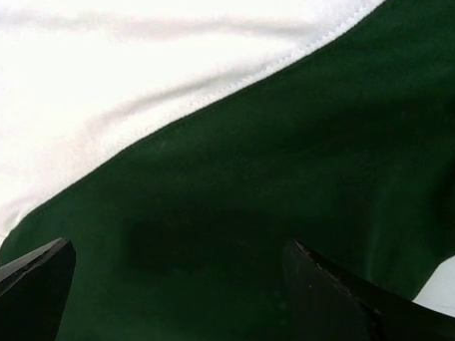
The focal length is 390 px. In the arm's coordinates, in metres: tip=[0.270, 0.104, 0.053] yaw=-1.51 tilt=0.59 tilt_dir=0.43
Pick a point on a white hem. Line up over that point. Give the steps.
White hem: pixel (75, 80)
Going straight down, the gripper lands at: (201, 214)
Offset right in the image ~ -0.059 m
Offset up in the image ~ 0.060 m
Image right, in the arm's axes = (cos(yaw), sin(yaw)) = (cos(-1.51), sin(-1.51)) = (0.061, -0.998)
Image up, in the arm's axes = (-sin(yaw), cos(yaw)) = (0.998, 0.061)
Move = offset right * image right + offset up * image up = -0.059 * (0.061, -0.998) + 0.060 * (0.998, 0.061) = (0.056, 0.063) m
New position = tip + move = (0.270, 0.104) + (0.056, 0.063) = (0.326, 0.167) m
Distance to move = sqrt(0.056**2 + 0.063**2) = 0.084 m
Already lined up (within 0.02 m)? 0.084 >= 0.02, so no
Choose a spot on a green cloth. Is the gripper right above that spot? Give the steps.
Green cloth: pixel (205, 289)
Going straight down, the gripper lands at: (201, 214)
Offset right in the image ~ 0.002 m
Offset up in the image ~ -0.041 m
Image right, in the arm's axes = (cos(yaw), sin(yaw)) = (cos(-1.51), sin(-1.51)) = (0.061, -0.998)
Image up, in the arm's axes = (-sin(yaw), cos(yaw)) = (0.998, 0.061)
Move = offset right * image right + offset up * image up = 0.002 * (0.061, -0.998) + (-0.041) * (0.998, 0.061) = (-0.041, -0.004) m
New position = tip + move = (0.270, 0.104) + (-0.041, -0.004) = (0.229, 0.100) m
Distance to move = sqrt((-0.041)**2 + (-0.004)**2) = 0.041 m
Lined up (within 0.02 m)? 0.041 >= 0.02, so no
